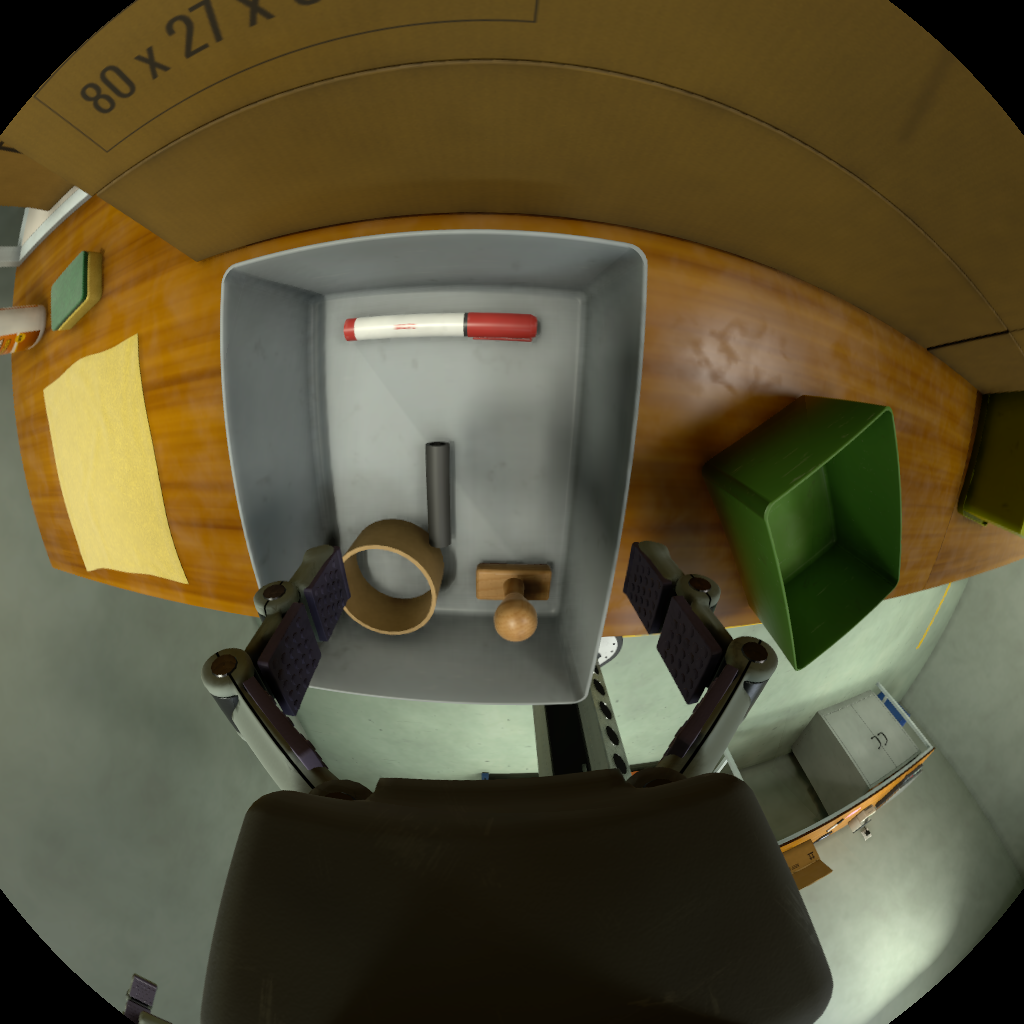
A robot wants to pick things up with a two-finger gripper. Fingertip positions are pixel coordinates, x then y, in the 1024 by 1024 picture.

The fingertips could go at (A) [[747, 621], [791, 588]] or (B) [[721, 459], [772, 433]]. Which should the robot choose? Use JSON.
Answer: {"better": "A", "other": "misses"}

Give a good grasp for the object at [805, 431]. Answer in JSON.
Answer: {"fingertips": [[737, 589], [786, 559]]}

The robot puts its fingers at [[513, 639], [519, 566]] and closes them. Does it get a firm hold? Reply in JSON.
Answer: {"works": true}

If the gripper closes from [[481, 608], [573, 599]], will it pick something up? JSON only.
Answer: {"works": false, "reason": "blocked"}

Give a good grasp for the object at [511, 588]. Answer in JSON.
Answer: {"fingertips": [[484, 609], [544, 603]]}

